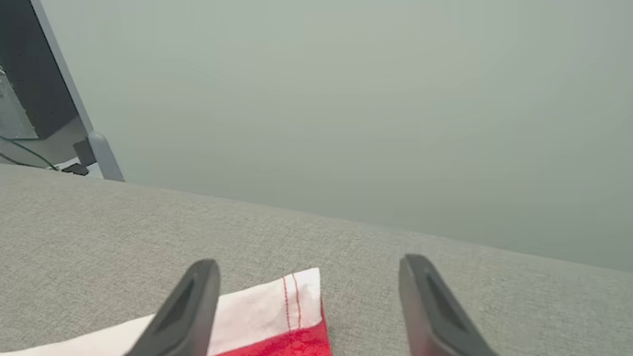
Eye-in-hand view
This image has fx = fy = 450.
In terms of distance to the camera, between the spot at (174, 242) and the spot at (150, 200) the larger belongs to the spot at (150, 200).
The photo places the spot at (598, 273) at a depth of 265mm.
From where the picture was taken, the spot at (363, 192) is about 647mm away.
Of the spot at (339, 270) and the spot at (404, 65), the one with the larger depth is the spot at (404, 65).
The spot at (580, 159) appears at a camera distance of 500mm.
